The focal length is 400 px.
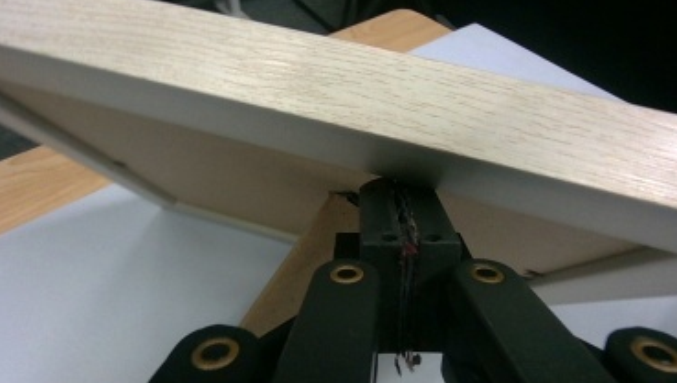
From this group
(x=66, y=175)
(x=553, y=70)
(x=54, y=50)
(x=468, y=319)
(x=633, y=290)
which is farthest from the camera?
(x=553, y=70)

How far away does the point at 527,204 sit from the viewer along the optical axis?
0.110 m

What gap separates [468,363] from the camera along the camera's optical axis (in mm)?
69

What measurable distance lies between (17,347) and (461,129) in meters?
0.264

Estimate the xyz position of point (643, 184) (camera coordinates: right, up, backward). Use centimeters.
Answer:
(7.4, 0.2, -9.3)

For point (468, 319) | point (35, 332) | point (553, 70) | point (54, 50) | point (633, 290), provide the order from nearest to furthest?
point (468, 319), point (54, 50), point (633, 290), point (35, 332), point (553, 70)

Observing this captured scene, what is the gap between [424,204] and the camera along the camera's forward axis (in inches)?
3.67

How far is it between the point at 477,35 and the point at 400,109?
0.444 meters

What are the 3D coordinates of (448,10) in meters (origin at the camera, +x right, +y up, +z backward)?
(0.358, 0.590, -1.285)

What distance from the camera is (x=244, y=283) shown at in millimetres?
254

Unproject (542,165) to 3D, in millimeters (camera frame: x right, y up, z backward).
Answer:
(50, 6, -95)

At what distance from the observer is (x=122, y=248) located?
0.268m

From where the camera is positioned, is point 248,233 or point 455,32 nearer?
point 248,233

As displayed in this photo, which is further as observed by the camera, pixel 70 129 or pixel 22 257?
pixel 22 257

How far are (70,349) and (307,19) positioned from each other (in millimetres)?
1704

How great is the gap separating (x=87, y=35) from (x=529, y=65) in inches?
17.37

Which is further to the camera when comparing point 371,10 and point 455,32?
point 371,10

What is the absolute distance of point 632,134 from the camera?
3.84 inches

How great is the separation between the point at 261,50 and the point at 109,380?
21.0 cm

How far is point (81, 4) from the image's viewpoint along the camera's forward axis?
9.8cm

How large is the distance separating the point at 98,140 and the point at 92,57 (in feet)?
0.383

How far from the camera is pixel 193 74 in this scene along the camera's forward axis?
0.294 feet

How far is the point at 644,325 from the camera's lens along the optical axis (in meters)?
0.241
